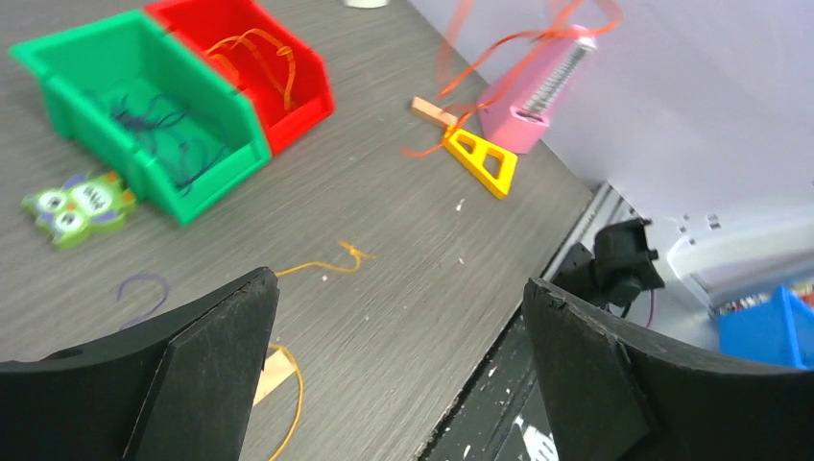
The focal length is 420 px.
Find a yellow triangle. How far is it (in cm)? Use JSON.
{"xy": [470, 156], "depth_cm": 62.7}
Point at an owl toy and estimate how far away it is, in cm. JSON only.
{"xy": [80, 210], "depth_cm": 35.0}
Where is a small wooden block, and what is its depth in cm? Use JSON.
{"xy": [425, 109], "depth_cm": 63.3}
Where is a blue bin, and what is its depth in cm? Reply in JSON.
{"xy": [767, 331], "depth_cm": 64.5}
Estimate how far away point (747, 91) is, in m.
0.606
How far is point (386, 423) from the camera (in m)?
0.402
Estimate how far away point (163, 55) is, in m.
0.412
